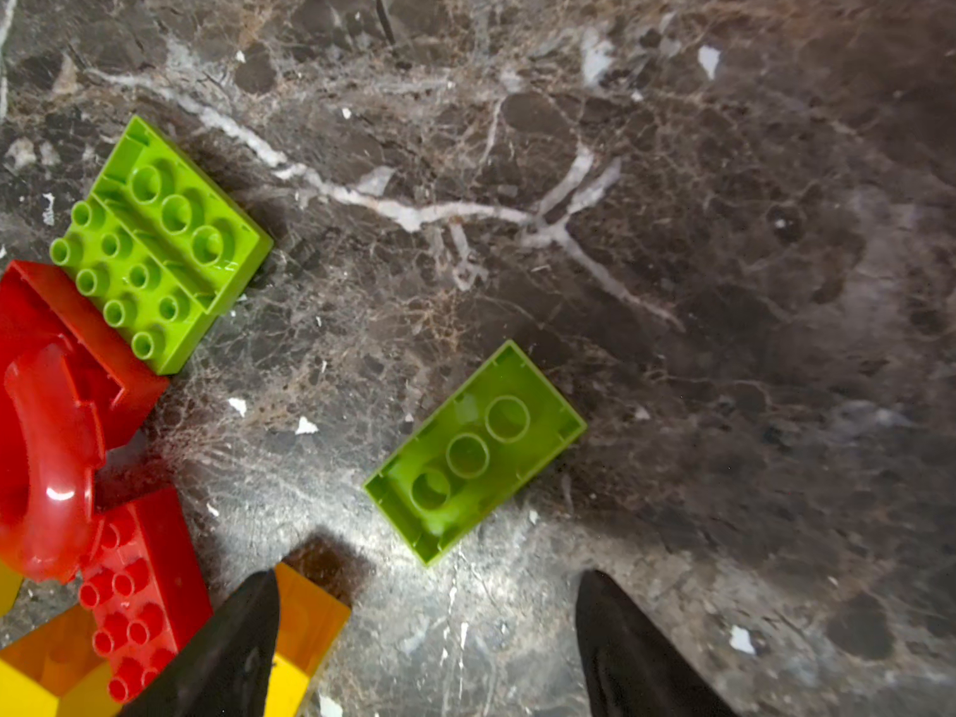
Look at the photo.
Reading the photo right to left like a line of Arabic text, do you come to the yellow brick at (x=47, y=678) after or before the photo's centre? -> After
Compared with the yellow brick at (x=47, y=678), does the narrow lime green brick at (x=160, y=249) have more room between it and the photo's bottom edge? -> Yes
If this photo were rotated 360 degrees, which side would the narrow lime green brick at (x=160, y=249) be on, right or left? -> Left
